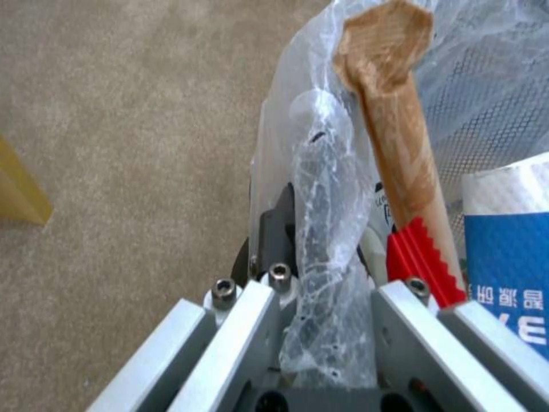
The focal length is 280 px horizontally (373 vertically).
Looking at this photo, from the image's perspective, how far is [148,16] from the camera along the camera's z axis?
2.383 feet

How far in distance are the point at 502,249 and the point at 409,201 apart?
0.197 feet

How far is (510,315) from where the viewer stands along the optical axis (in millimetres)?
118

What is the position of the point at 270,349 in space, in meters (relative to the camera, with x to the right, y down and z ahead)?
(-0.001, 0.033, 0.087)

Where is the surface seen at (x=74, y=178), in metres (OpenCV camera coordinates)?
(-0.332, -0.034, 0.471)

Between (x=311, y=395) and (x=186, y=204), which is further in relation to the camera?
(x=186, y=204)

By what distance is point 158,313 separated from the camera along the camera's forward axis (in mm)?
385

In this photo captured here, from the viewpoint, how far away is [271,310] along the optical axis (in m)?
0.085

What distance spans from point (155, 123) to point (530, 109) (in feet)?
1.796

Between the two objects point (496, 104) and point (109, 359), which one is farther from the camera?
point (109, 359)

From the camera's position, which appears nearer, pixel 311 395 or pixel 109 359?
pixel 311 395

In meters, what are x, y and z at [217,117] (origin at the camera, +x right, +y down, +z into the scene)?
(-0.113, -0.135, 0.578)

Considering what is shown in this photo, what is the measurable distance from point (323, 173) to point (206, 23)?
763 mm

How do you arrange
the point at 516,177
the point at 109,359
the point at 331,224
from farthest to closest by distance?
the point at 109,359, the point at 516,177, the point at 331,224

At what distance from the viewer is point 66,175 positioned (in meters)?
0.472

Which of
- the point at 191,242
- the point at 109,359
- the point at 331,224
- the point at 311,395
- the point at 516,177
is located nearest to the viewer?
the point at 311,395

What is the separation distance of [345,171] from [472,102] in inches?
4.48

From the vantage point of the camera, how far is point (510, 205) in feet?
0.409

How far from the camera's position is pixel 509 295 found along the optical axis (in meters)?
0.120

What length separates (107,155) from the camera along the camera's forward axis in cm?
50.1

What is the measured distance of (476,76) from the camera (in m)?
0.151

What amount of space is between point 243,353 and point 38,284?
44.9 centimetres

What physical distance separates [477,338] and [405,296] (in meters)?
0.018
